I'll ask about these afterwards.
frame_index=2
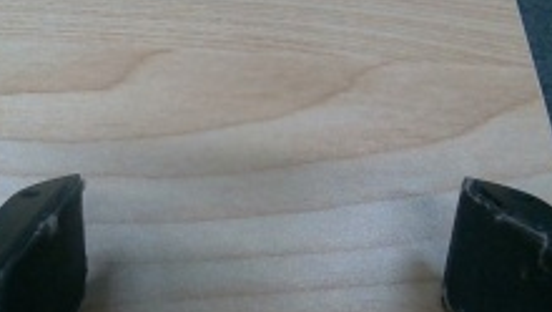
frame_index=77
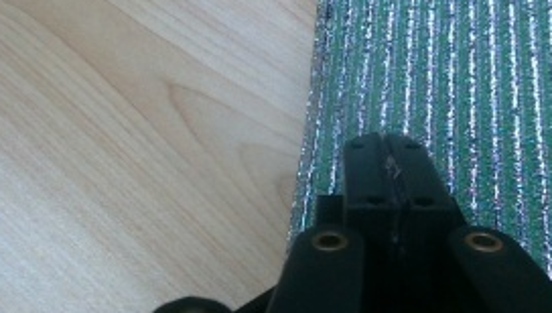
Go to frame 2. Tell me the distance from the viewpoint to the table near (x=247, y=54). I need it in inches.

5.3 inches.

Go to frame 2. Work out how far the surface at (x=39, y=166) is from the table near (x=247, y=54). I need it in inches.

2.2 inches.

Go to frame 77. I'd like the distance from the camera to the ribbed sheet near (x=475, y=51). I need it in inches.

5.5 inches.

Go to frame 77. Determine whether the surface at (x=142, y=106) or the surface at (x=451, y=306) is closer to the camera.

The surface at (x=451, y=306).

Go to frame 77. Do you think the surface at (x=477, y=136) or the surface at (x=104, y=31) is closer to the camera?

The surface at (x=477, y=136).

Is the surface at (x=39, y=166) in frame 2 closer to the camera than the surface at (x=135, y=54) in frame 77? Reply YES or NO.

YES.

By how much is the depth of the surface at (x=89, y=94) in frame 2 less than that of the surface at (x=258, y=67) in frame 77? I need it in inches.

0.8 inches.

